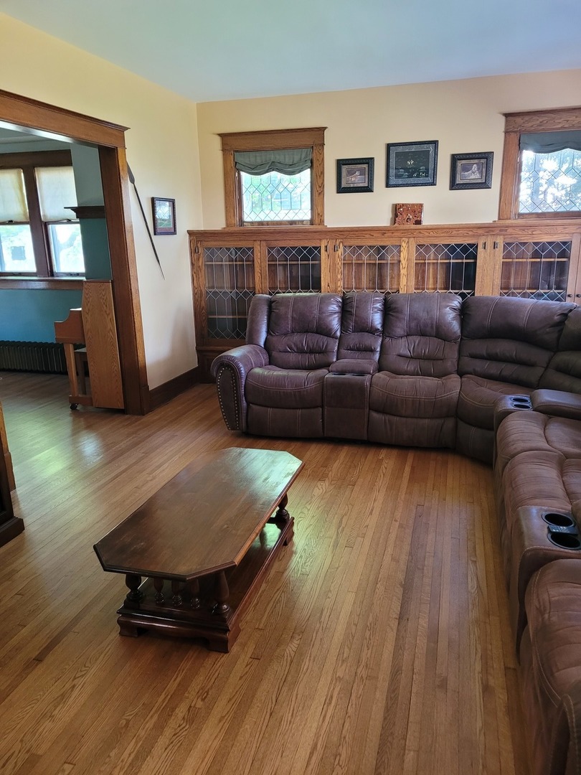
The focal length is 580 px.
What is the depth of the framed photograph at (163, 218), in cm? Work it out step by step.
Edge pixels: (163, 197), (164, 235)
Actual span ≈ 33.5 cm
Apparent span = √((164 - 163)² + (235 - 197)²) = 38 px
Distance from the camera = focal length · actual span / apparent span = 580 · 33.5 / 38 = 511.3 cm
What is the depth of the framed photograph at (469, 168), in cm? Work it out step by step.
Edge pixels: (450, 171), (492, 171)
Actual span ≈ 37.4 cm
Apparent span = 492 - 450 = 42 px
Distance from the camera = focal length · actual span / apparent span = 580 · 37.4 / 42 = 516.5 cm
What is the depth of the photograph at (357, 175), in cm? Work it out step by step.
Edge pixels: (336, 175), (373, 175)
Actual span ≈ 34.7 cm
Apparent span = 373 - 336 = 37 px
Distance from the camera = focal length · actual span / apparent span = 580 · 34.7 / 37 = 543.9 cm
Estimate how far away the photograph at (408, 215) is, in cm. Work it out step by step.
Edge pixels: (392, 214), (423, 214)
Actual span ≈ 27.5 cm
Apparent span = 423 - 392 = 31 px
Distance from the camera = focal length · actual span / apparent span = 580 · 27.5 / 31 = 514.5 cm
